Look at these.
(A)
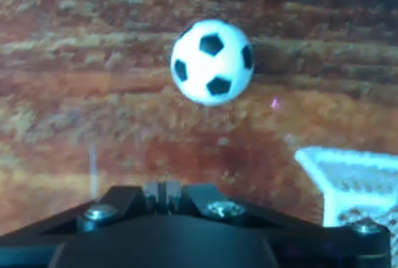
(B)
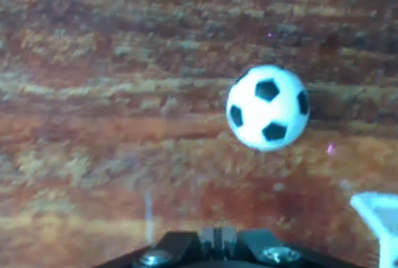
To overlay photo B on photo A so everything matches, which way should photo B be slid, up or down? Up
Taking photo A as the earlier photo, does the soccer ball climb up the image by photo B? No
